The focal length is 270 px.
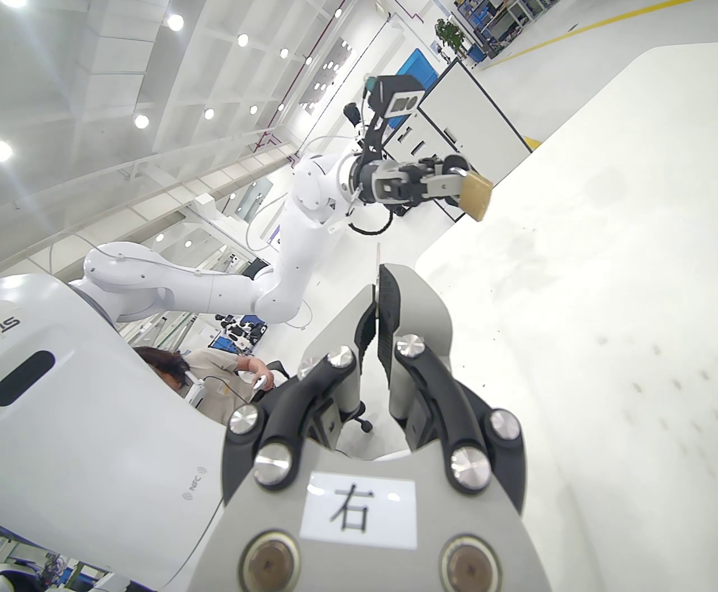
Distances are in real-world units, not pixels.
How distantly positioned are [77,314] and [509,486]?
0.49 m

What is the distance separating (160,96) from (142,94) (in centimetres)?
24.3

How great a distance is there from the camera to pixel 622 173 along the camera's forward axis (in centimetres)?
29.7

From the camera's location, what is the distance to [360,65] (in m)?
5.18

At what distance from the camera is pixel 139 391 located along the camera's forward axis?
34.2cm

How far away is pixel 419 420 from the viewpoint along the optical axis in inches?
3.11

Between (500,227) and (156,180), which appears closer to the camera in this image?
(500,227)

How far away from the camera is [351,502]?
0.05 meters

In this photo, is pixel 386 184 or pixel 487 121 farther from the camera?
pixel 487 121

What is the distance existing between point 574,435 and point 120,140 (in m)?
4.59

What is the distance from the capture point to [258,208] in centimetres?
544.4

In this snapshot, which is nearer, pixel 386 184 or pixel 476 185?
pixel 476 185

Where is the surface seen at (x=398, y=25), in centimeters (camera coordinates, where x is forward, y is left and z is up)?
(487.9, -70.6, 482.4)

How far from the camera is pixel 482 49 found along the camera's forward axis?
4.40m

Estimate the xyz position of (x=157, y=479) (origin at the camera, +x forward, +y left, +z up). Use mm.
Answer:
(294, 242, -237)

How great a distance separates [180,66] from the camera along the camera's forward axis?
10.029ft

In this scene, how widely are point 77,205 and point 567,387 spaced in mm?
4775
